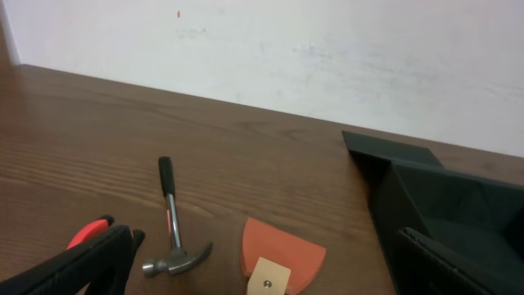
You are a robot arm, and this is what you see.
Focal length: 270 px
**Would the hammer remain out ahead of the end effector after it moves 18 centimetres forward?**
Nope

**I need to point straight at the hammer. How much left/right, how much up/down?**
Left: 7.9 centimetres / down: 13.3 centimetres

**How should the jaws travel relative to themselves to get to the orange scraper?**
Right: 1.4 centimetres / down: 14.9 centimetres / forward: 12.9 centimetres

